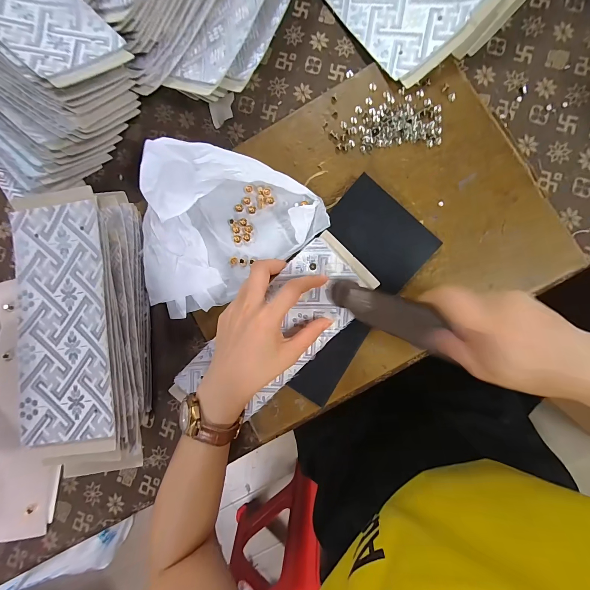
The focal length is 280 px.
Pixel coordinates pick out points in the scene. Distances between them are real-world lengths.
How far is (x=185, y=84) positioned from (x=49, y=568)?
4.715 feet

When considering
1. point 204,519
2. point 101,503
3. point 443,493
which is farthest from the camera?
point 101,503

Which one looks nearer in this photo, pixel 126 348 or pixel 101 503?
pixel 126 348

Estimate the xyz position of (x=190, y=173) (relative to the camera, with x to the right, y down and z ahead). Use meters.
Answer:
(-0.111, -0.129, 0.301)

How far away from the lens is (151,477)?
0.33 m

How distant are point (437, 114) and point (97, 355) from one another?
437 mm

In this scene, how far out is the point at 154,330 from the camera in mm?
344

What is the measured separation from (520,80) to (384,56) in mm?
156

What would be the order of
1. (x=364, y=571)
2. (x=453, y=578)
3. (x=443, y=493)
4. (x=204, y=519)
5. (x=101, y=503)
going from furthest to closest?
(x=101, y=503) → (x=204, y=519) → (x=443, y=493) → (x=364, y=571) → (x=453, y=578)

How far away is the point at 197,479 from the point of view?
28.4 cm

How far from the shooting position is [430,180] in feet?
1.04

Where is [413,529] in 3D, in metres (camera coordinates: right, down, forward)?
(0.100, 0.199, 0.240)

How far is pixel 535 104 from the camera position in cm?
31.8

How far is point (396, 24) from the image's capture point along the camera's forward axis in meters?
0.32

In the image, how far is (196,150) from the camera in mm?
293

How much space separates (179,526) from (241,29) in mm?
524

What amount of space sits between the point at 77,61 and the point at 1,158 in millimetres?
172

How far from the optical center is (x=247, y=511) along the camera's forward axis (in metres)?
1.00

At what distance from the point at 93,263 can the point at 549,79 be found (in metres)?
0.52

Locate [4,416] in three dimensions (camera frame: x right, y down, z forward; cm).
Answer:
(-33.5, 14.0, 32.6)

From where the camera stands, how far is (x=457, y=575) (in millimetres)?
195

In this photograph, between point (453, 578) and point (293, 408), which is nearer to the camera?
point (453, 578)
